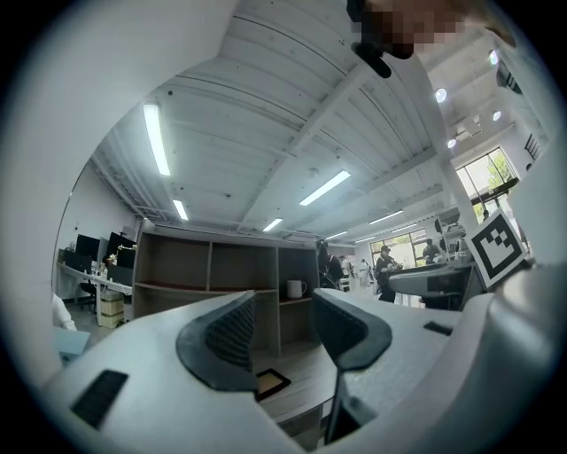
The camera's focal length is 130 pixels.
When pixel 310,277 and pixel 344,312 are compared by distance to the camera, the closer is pixel 344,312.
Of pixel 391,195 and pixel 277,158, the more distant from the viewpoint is pixel 391,195.
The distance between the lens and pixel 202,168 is 216 cm.
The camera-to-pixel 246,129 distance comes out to 157 cm.
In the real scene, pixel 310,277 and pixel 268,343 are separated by 45 cm, point to point.
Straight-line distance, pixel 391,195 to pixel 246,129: 378 cm.
